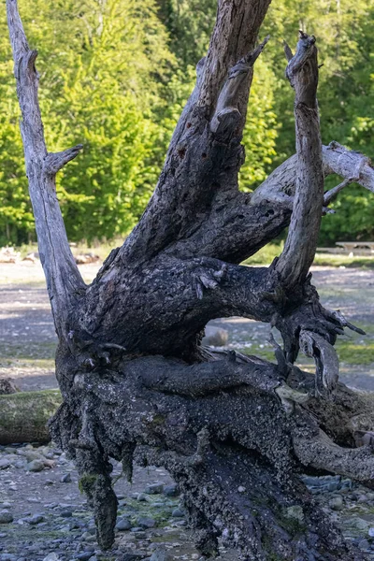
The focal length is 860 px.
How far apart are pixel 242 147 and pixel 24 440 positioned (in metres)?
3.92

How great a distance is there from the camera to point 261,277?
15.9ft

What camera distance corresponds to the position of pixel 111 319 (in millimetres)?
5551

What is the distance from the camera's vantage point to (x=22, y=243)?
3828cm

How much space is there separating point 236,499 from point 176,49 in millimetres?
43655

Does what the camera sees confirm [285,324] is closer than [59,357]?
Yes

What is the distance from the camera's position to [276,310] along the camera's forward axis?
4789mm

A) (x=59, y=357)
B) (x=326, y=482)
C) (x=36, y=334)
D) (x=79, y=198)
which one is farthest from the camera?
(x=79, y=198)

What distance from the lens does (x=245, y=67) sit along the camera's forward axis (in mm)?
5086

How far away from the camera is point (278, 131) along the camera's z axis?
1684 inches

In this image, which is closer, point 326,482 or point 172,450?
point 172,450

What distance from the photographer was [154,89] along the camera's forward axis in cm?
4425

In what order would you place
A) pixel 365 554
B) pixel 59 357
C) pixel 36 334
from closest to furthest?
pixel 365 554, pixel 59 357, pixel 36 334

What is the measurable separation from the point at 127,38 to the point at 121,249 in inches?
1552

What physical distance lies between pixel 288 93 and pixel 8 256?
18074 mm

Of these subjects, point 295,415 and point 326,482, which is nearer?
point 295,415

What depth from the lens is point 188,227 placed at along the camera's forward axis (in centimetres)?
553

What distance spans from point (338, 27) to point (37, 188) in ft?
128

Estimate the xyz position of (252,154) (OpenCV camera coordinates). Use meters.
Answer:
(3.03, -5.78, 39.56)

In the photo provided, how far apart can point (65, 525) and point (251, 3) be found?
12.1 ft

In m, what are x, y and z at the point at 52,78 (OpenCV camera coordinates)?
(-6.40, -9.65, 41.03)

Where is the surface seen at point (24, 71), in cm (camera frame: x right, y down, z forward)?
(-123, -159, 654)

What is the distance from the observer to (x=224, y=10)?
5.43 m
